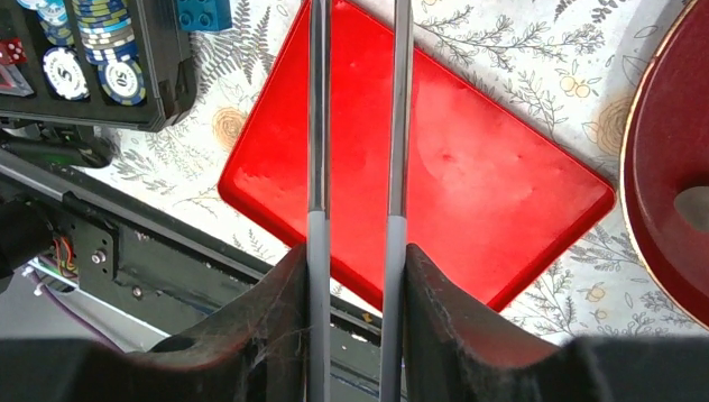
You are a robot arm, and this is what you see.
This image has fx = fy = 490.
Prompt: How far off is point (130, 24) from whoever took this picture?
Response: The camera is 32.6 centimeters from point (130, 24).

Prompt: How much further from the lens than point (599, 295) is point (377, 276)?
Response: Estimated 5.9 centimeters.

Prompt: Where along the depth axis is point (274, 112), counting from the camera?
Response: Depth: 37.7 centimeters.

Prompt: Can you tell how far point (338, 139) is from the camera?
Response: It's roughly 37.0 centimeters from the lens.

Prompt: Work out how far point (194, 72) is from the camera's viewpoint.
Response: Roughly 37.5 centimeters from the viewpoint.

Prompt: So how far away from us is point (350, 194) in this picture?
Response: It's 38.8 centimeters away.

